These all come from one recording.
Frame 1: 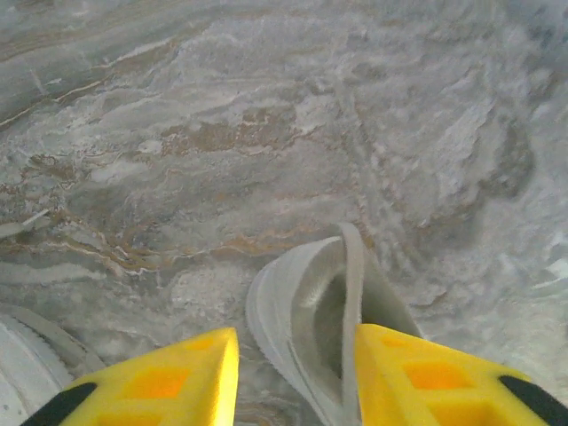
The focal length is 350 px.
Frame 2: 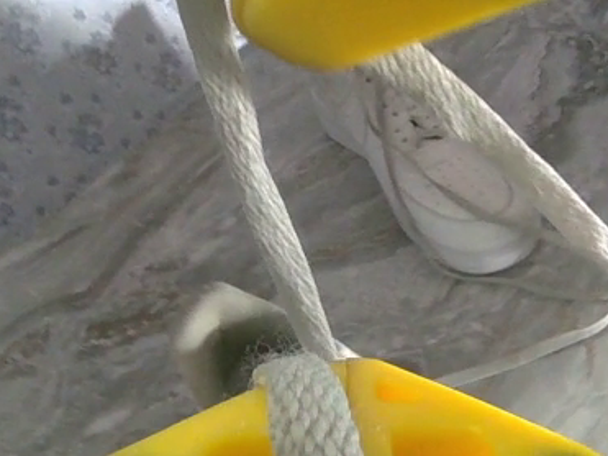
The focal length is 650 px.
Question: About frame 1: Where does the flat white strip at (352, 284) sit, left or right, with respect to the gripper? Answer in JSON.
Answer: {"value": "right"}

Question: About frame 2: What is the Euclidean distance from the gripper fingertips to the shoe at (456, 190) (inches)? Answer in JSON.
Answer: {"value_in": 14.0}

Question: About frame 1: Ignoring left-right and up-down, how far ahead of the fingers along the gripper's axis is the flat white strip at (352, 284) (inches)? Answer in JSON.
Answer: {"value_in": 2.4}

